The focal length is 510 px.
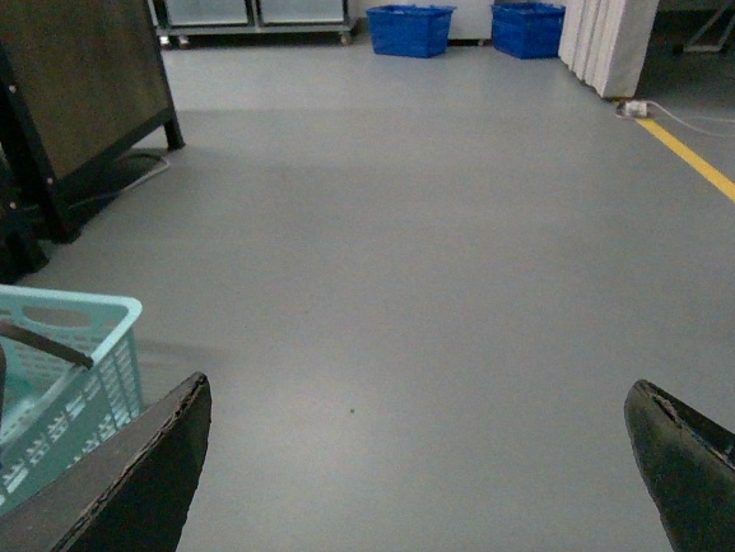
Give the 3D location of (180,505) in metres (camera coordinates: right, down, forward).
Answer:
(-0.032, 0.039, 0.086)

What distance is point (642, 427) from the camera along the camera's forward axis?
93 millimetres

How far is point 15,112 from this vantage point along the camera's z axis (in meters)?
1.083

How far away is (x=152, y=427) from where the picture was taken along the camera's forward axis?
0.262ft

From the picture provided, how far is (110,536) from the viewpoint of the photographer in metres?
0.069

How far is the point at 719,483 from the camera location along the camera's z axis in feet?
0.245

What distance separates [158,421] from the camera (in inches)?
3.22

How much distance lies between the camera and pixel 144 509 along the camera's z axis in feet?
0.248

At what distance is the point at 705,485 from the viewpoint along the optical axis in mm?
78

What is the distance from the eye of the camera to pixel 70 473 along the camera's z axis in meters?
0.072
